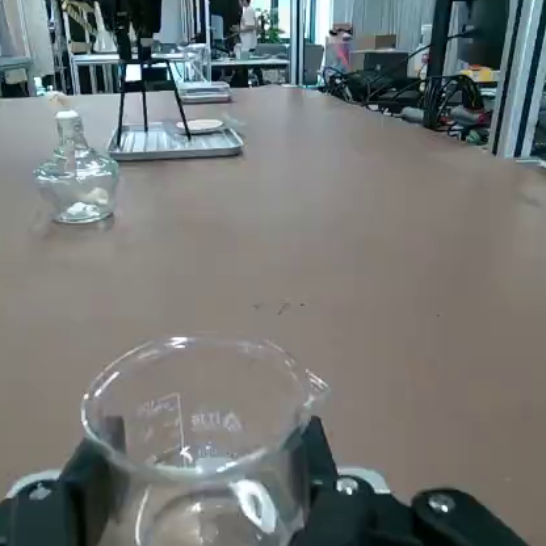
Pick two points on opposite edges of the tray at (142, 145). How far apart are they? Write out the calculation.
True span ≈ 20.3 cm
Edge pixels: (108, 143), (239, 137)
Span in pixels = √((239 − 108)² + (143 − 137)²) = 131 px
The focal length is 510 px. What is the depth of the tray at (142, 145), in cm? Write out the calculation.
Depth = focal length × true span / span in pixels = 510 × 20.3 / 131 = 79.0 cm
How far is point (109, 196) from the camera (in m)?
0.483
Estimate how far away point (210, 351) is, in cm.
17.5
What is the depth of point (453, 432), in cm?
21.5
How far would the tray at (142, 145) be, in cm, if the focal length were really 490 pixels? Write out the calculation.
Depth = focal length × true span / span in pixels = 490 × 20.3 / 131 = 75.9 cm
